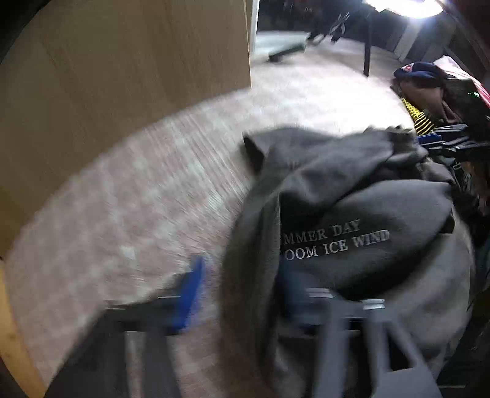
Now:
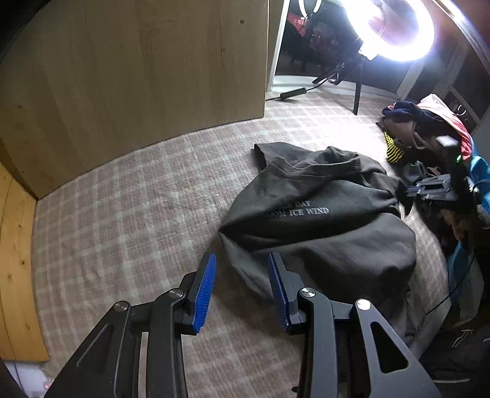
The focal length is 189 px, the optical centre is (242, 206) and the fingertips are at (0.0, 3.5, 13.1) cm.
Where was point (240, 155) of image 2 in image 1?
[222, 157]
